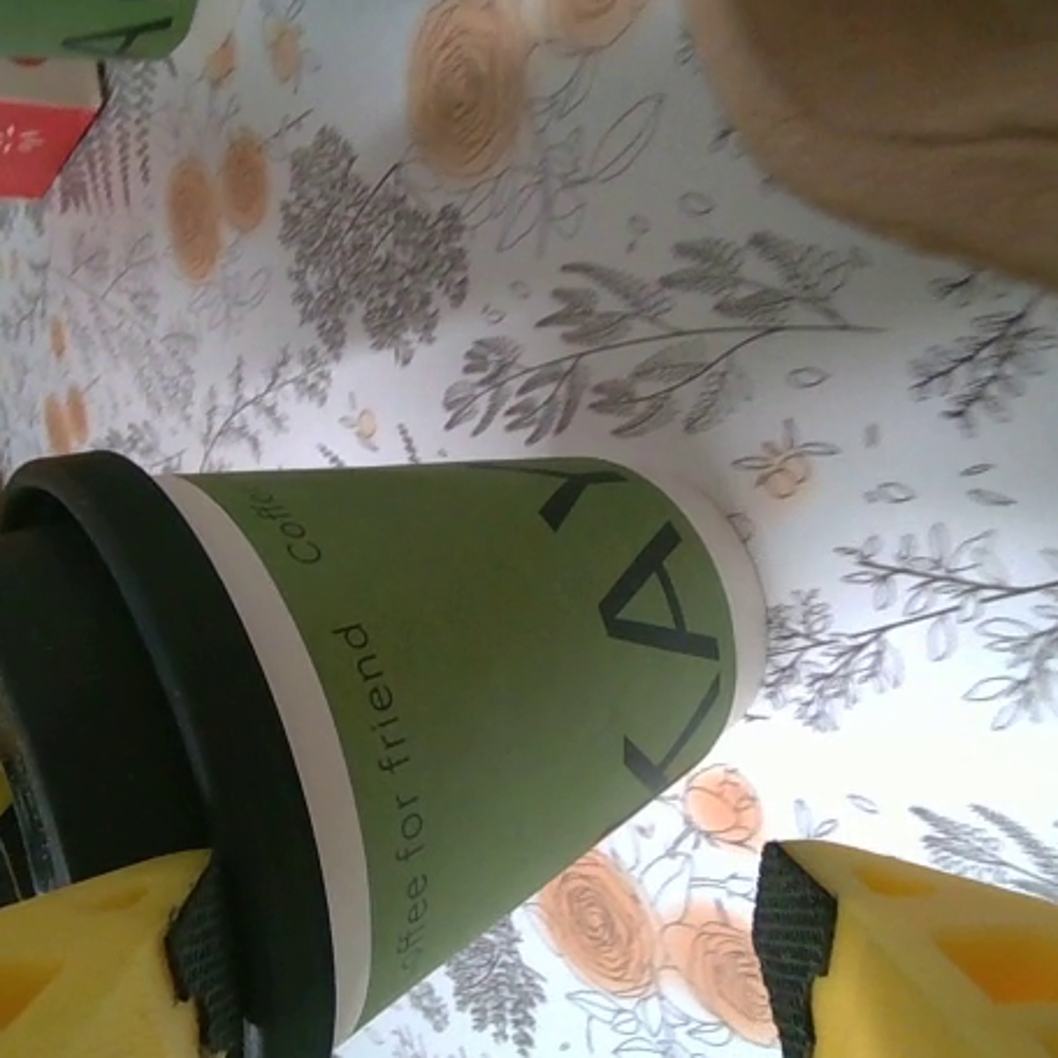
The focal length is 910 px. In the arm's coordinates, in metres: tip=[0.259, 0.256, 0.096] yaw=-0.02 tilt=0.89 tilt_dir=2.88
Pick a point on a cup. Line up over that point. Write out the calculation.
Cup: pixel (488, 680)
Where the gripper would land: (907, 667)
Error right in the picture ≈ -0.019 m
Error up in the picture ≈ 0.013 m
Picture right, in the arm's axes = (cos(yaw), sin(yaw)) = (cos(-0.02), sin(-0.02)) = (1.000, -0.020)
Picture up, in the arm's axes = (-sin(yaw), cos(yaw)) = (0.020, 1.000)
Move = error right × picture right + error up × picture up = -0.019 × (1.000, -0.020) + 0.013 × (0.020, 1.000) = (-0.019, 0.013) m
New position = tip + move = (0.259, 0.256) + (-0.019, 0.013) = (0.240, 0.269) m
Length of the move = √((-0.019)² + 0.013²) = 0.023 m
Lined up already (within 0.02 m)? 0.023 ≥ 0.02, so no
